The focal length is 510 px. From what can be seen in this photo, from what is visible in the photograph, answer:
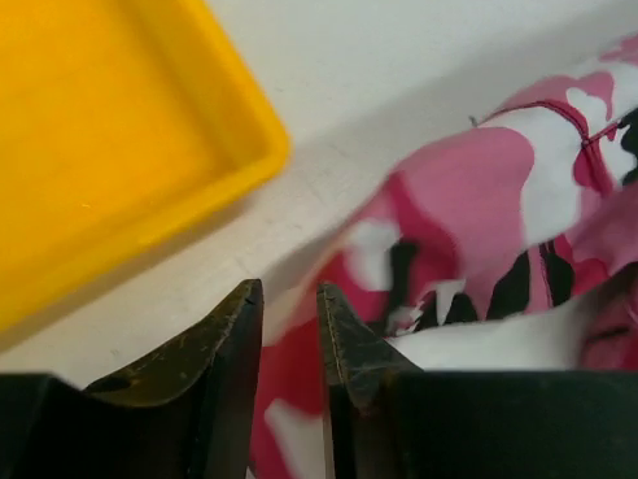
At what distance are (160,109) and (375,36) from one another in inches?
6.38

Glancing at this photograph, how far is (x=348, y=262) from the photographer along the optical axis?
0.22 meters

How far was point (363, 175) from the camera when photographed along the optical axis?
340mm

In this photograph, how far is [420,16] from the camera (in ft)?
1.24

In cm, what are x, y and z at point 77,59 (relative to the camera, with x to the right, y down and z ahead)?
(-14.5, -10.8, 29.9)

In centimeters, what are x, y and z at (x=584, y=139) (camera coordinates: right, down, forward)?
(11.7, -4.4, 22.6)

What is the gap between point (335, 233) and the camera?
326 mm

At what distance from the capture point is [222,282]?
11.85 inches

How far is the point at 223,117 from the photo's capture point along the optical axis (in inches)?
11.43

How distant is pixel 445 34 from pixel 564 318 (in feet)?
0.73

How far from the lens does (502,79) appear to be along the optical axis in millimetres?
386

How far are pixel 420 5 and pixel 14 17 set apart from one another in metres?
0.27

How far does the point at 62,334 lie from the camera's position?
27.2 centimetres

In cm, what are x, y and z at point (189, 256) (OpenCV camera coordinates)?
(-7.6, 1.0, 29.9)

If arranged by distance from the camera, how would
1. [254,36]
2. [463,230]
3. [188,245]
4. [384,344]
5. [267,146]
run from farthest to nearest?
[254,36] > [188,245] > [267,146] > [463,230] > [384,344]

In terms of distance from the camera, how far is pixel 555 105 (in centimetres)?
22.7

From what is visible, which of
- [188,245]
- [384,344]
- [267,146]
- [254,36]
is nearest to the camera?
[384,344]

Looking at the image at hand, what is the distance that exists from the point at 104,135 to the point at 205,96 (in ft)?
0.21

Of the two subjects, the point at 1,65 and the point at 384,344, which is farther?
the point at 1,65

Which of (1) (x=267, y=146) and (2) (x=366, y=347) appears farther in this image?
(1) (x=267, y=146)

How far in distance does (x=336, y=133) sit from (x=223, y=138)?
7.9cm

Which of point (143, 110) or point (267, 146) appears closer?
point (267, 146)

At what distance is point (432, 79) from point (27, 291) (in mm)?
293
